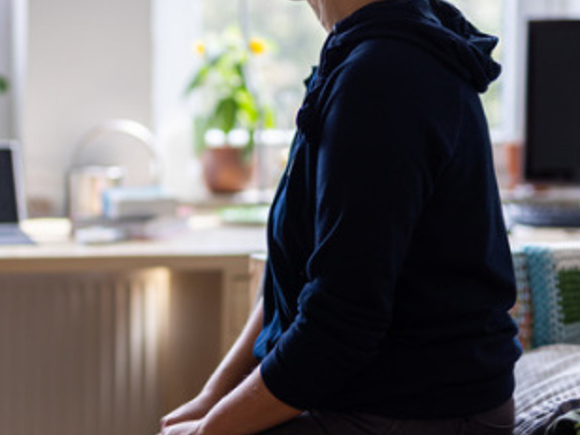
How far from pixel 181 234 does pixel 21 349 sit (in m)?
0.51

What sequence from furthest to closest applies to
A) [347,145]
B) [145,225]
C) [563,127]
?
[563,127] → [145,225] → [347,145]

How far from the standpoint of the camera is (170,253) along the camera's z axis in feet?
8.42

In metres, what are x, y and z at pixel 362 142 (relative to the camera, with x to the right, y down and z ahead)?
(0.07, -0.08, 1.48)

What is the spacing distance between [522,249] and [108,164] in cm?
137

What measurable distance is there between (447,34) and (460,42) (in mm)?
19

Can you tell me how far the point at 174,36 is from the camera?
3.45 m

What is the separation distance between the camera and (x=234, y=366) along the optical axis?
1.87 meters

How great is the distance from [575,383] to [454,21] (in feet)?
1.59

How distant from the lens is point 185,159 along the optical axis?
3.43 meters

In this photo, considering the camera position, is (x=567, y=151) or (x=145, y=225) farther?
(x=567, y=151)

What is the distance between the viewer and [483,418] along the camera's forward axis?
163 cm

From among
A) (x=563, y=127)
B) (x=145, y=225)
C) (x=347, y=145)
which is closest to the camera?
(x=347, y=145)

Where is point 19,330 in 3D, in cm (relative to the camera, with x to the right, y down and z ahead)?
(-59, 25, 312)

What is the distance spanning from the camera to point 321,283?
1500mm

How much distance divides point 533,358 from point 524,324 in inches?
3.7

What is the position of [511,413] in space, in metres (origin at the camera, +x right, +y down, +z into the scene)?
(0.26, 0.23, 1.67)

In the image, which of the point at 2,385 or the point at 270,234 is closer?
the point at 270,234

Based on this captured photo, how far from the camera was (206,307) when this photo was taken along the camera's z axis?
3.10 metres

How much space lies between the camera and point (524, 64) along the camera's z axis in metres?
3.57

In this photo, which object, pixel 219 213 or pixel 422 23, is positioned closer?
pixel 422 23

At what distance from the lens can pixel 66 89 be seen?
3164 millimetres

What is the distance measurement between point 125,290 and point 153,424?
1.03 feet
